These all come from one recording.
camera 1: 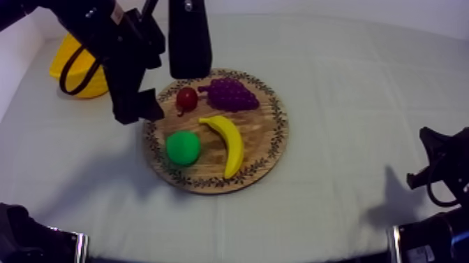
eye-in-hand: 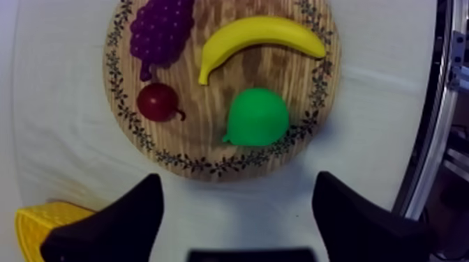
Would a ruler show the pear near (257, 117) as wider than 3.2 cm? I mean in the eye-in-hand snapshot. yes
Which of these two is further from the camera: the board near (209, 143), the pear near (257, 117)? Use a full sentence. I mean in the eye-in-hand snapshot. Seen from the camera, of the board near (209, 143) and the pear near (257, 117) the further one is the board.
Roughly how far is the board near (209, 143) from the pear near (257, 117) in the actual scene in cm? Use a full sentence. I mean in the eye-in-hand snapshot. The distance from the board near (209, 143) to the pear near (257, 117) is 9.9 cm.
